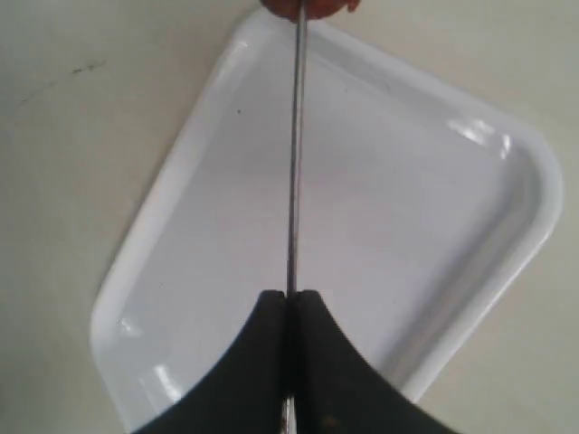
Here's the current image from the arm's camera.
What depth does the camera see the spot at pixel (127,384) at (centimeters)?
roughly 28.8 cm
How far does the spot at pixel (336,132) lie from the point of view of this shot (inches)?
roughly 8.3 in
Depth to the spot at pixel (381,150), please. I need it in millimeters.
roughly 194 mm
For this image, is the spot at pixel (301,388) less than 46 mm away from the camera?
no
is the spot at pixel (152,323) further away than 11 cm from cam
yes
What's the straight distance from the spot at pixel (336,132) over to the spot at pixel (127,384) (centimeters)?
roughly 21.1 cm
